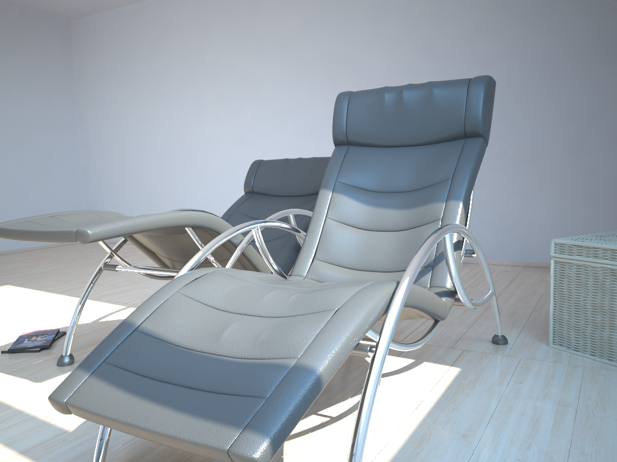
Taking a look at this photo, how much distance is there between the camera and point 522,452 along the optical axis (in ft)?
5.25

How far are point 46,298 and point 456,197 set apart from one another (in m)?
3.13

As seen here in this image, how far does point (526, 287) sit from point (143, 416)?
3.22 m

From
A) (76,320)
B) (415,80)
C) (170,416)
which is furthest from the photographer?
(415,80)

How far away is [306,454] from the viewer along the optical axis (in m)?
1.63

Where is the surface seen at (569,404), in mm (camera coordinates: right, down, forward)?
(929, 619, 1904)

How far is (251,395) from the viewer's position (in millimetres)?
1117

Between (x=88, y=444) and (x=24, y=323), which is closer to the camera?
(x=88, y=444)

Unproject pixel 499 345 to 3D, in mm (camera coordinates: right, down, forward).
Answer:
(911, 548, 2553)

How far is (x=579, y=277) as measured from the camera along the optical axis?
2369 mm

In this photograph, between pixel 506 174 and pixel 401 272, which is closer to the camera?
pixel 401 272

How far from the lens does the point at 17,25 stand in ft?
21.1

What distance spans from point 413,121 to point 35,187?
5.75 m

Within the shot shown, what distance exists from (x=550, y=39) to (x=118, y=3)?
4.87 meters

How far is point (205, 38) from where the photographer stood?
5943 millimetres

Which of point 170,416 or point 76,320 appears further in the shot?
point 76,320

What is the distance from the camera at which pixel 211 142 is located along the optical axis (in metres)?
6.07

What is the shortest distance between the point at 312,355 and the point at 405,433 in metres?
0.76

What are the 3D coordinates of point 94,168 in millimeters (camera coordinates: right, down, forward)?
(-2842, -838, 7110)

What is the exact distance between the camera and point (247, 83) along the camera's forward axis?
5.73 meters

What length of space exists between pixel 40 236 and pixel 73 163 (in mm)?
5716

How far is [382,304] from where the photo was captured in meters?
1.34

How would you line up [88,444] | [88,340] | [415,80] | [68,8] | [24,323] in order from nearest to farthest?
1. [88,444]
2. [88,340]
3. [24,323]
4. [415,80]
5. [68,8]
